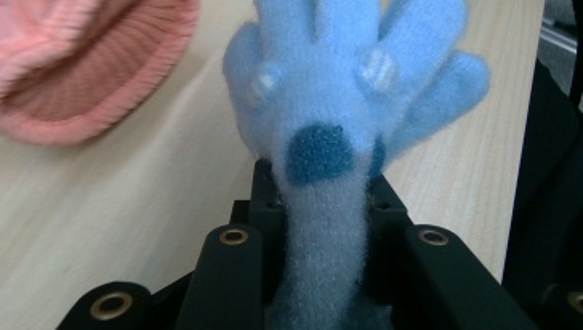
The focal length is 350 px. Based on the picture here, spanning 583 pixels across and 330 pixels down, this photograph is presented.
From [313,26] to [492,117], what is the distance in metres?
0.146

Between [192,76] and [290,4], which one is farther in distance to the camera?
[192,76]

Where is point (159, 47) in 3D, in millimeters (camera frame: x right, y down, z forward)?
(-59, -53, 151)

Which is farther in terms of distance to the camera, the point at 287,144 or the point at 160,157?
the point at 160,157

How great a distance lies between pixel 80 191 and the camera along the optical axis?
5.53 inches

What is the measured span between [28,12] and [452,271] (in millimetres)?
144

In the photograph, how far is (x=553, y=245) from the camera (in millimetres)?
245

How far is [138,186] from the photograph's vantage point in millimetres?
145

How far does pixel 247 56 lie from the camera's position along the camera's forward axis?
0.089 metres

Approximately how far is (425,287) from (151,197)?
11.7 centimetres

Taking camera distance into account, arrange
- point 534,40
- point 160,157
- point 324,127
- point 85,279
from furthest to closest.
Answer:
point 534,40 → point 160,157 → point 85,279 → point 324,127

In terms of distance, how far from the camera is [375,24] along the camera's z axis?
8.6 cm

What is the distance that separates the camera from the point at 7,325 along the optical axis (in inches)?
4.77

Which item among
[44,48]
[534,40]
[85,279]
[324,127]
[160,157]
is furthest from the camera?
[534,40]

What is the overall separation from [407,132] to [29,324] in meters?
0.146

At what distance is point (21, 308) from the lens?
12.4 centimetres

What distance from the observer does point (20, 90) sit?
11.1 centimetres

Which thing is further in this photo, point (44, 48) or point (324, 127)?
point (44, 48)

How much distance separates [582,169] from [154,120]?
12.56 inches

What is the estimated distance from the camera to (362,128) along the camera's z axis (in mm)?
81

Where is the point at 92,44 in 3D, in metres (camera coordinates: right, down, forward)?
(-0.078, -0.047, 0.132)

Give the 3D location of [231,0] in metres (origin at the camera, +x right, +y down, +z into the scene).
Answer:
(-0.033, -0.090, 0.186)
